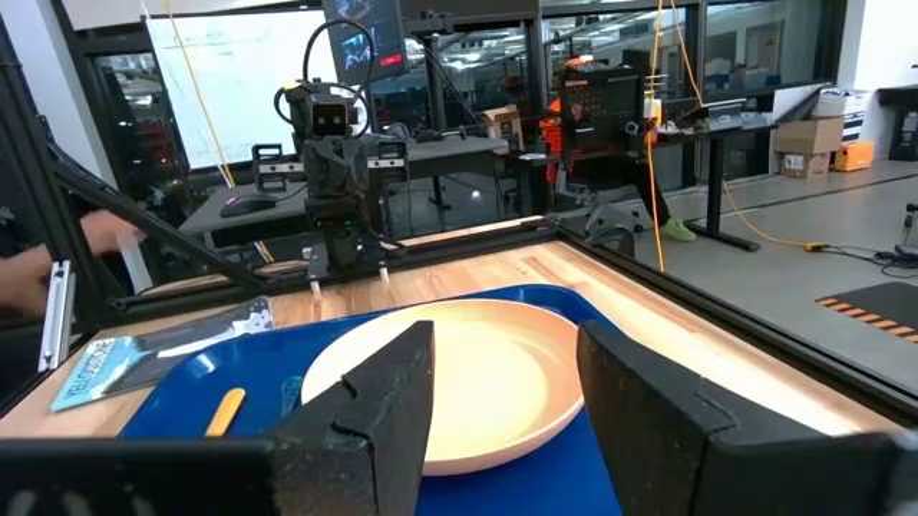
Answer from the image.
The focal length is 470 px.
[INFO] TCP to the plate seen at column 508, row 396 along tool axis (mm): 240
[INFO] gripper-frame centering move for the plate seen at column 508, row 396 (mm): right: 24, then down: 199
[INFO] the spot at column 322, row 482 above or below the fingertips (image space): below
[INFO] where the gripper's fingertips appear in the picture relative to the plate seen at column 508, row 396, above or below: above
